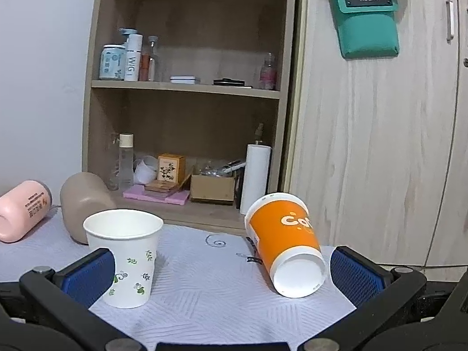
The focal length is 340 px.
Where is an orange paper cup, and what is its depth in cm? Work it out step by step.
Pixel: (279, 227)
Edge pixels: (261, 258), (313, 231)
Size in pixels = √((313 − 261)² + (258 − 231)²) = 59 px
True size ≈ 6.7 cm
Distance = focal length × true size / size in pixels = 340 × 6.7 / 59 = 38.6 cm
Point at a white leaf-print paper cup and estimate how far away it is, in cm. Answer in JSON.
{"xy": [139, 241], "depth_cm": 27.6}
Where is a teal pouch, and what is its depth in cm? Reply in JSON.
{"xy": [364, 7], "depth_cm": 56.7}
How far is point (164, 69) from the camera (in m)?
1.010
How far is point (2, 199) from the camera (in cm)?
36.7
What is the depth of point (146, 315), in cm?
28.5
